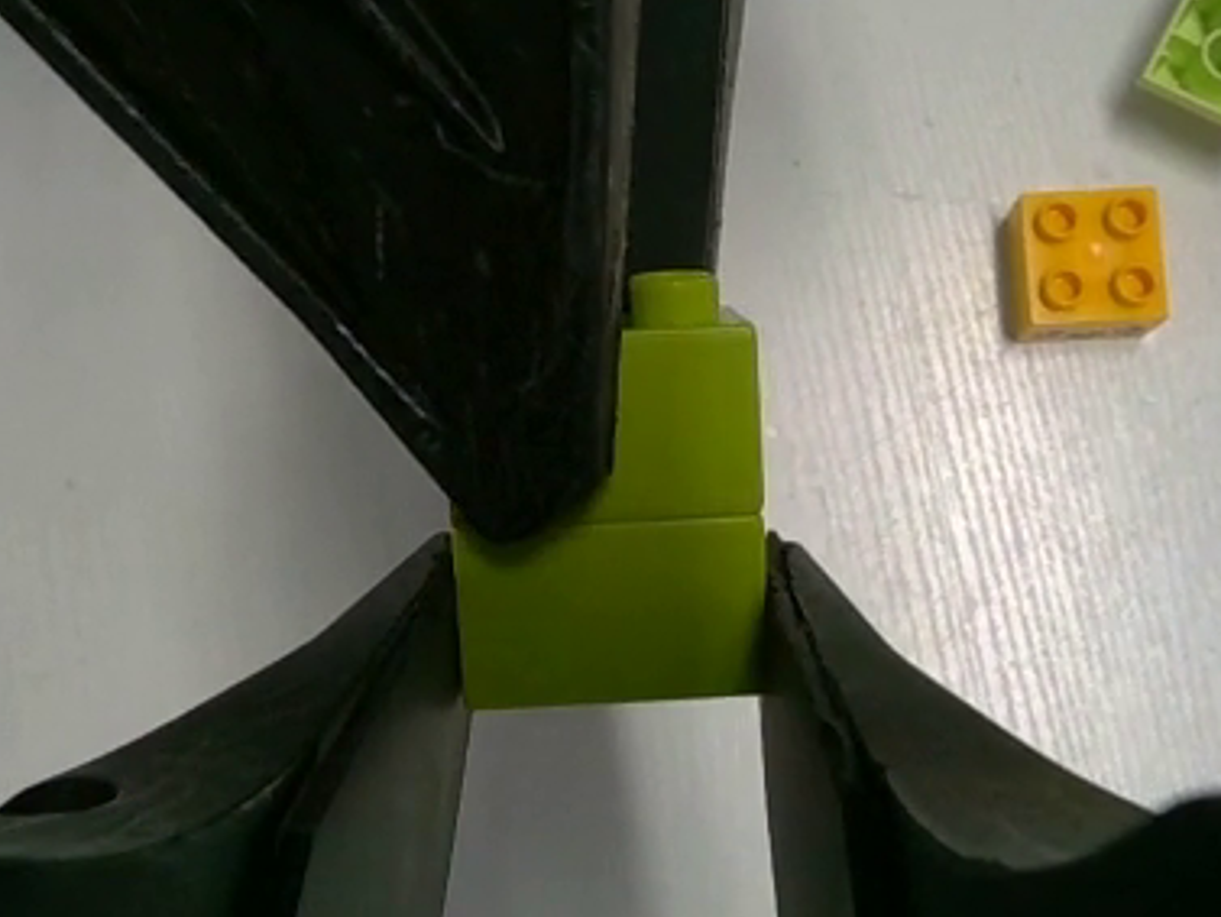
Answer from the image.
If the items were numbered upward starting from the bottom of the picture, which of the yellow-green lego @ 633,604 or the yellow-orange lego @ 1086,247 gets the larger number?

The yellow-orange lego

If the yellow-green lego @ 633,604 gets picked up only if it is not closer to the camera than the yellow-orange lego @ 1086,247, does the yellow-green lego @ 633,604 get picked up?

No

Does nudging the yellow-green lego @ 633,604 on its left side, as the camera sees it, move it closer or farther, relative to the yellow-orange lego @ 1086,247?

Closer

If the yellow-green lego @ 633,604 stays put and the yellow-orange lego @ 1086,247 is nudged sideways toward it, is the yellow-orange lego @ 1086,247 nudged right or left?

Left

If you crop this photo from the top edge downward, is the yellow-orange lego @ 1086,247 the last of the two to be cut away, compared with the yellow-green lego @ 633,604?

No

